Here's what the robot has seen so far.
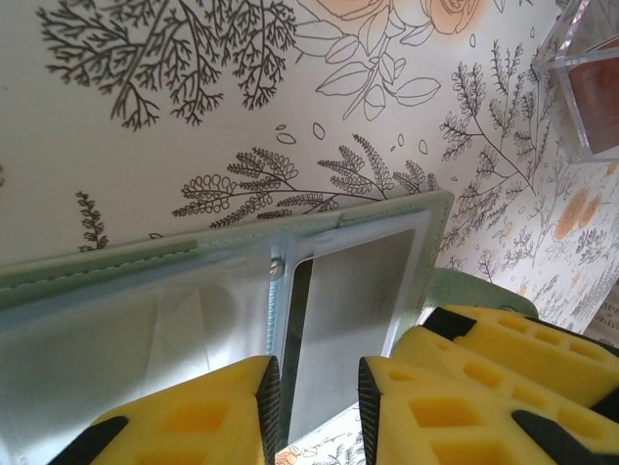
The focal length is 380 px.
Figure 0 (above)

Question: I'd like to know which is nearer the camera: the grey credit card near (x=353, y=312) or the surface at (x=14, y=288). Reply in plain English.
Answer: Looks like the surface at (x=14, y=288).

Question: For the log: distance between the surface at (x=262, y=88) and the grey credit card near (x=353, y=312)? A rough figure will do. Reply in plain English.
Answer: About 9 cm apart.

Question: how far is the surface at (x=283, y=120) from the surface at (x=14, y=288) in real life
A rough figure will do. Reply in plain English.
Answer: Around 7 cm, point to point.

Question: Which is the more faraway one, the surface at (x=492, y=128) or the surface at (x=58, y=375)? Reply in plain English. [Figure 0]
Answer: The surface at (x=492, y=128) is the farther one.

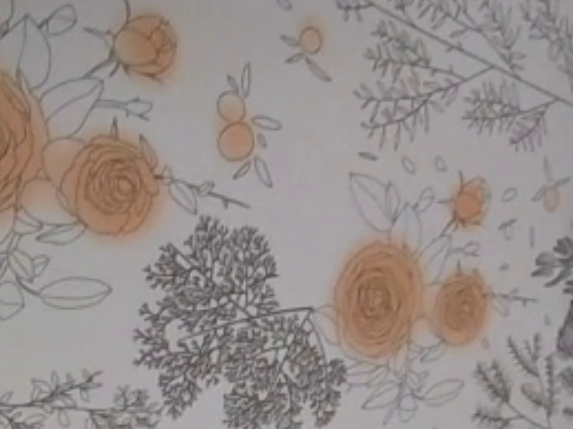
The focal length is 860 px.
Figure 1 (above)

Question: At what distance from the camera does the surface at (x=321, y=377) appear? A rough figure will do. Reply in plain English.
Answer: Estimated at 28 cm.

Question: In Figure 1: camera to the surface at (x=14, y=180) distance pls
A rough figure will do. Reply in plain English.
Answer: Its depth is about 22 cm.

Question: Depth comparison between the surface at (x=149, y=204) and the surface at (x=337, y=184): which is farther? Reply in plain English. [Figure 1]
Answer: The more distant is the surface at (x=337, y=184).

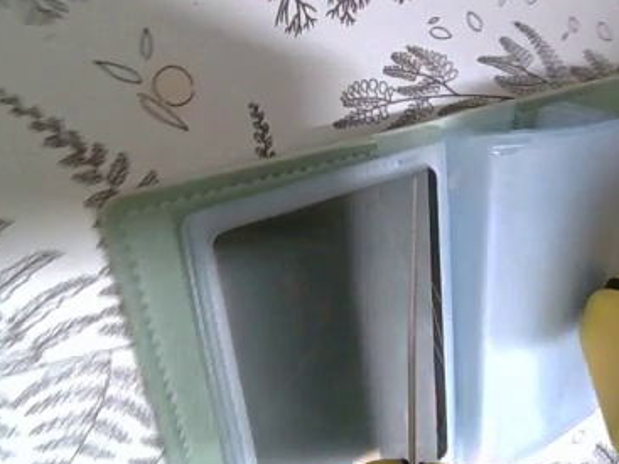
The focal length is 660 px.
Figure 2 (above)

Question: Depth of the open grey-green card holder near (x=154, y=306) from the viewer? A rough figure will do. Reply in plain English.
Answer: Looks like 13 cm.

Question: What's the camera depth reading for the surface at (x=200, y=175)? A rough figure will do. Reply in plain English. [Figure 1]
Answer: Depth: 25 cm.

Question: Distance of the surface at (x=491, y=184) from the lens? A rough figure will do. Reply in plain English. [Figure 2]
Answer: Looks like 15 cm.

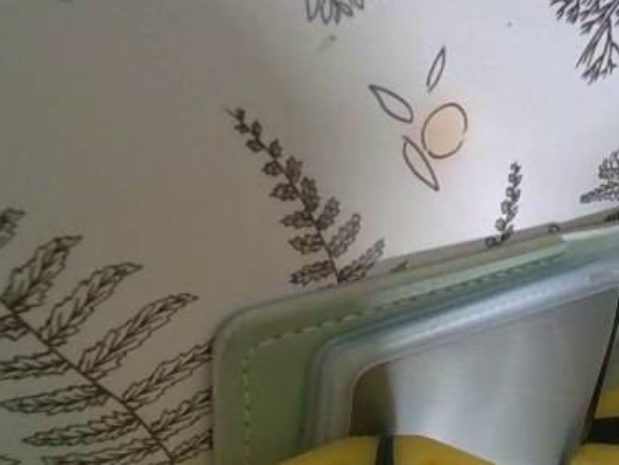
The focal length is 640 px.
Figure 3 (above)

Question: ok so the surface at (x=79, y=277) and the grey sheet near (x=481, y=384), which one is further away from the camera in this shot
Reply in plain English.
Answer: The grey sheet near (x=481, y=384) is further.

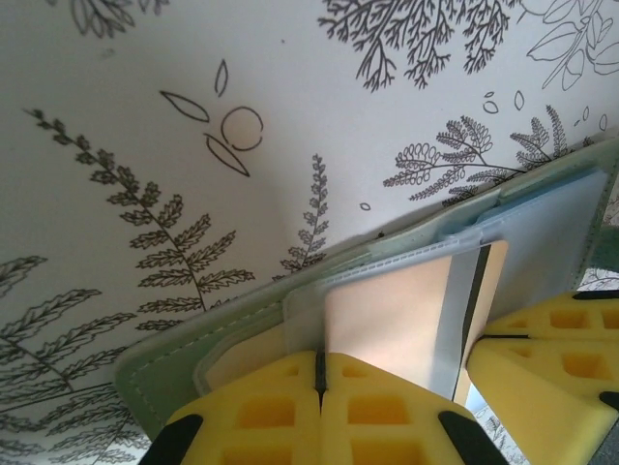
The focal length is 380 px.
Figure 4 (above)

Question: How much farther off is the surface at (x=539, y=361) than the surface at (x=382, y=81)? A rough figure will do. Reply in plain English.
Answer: About 3 cm further away.

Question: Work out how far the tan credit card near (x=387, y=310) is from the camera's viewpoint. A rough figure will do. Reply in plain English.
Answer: Depth: 10 cm.

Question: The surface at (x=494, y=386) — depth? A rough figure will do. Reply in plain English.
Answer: Around 11 cm.

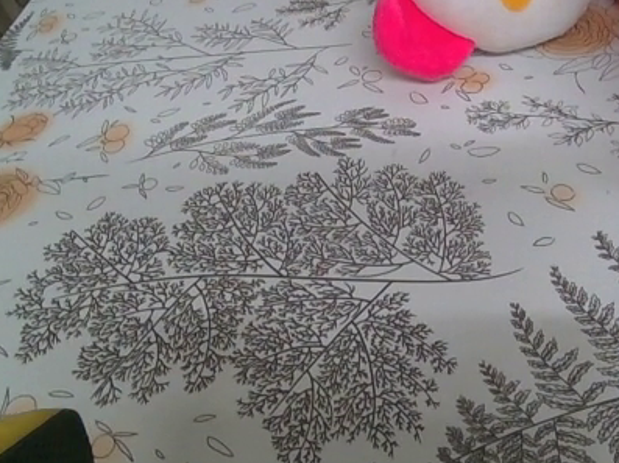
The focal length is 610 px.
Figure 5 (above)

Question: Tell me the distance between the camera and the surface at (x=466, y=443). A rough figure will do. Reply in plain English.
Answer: It's 15 cm away.

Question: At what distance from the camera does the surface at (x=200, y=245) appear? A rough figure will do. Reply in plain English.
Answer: Approximately 21 cm.

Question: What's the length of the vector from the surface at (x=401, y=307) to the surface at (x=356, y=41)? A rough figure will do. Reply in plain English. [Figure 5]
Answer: Close to 14 cm.

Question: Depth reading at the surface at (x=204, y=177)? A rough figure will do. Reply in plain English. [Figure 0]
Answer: Roughly 9 cm.

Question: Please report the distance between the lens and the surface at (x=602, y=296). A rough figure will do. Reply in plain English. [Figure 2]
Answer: Maybe 16 cm.

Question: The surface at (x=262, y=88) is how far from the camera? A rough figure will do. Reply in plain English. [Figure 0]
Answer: It's 9 cm away.

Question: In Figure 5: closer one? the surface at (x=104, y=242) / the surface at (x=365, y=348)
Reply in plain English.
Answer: the surface at (x=365, y=348)

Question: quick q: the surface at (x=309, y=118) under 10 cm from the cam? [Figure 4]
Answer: Yes

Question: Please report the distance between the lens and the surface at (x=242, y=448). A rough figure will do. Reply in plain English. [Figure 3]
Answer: 9 cm or so.

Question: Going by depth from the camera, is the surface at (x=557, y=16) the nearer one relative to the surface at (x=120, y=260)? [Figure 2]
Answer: No

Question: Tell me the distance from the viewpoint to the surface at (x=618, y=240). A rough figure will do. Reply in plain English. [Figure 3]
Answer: Depth: 11 cm.

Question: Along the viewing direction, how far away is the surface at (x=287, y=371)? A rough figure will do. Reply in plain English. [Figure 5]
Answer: The camera is 18 cm from the surface at (x=287, y=371).

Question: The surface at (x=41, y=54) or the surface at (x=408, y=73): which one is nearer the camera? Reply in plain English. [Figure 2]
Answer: The surface at (x=41, y=54) is in front.

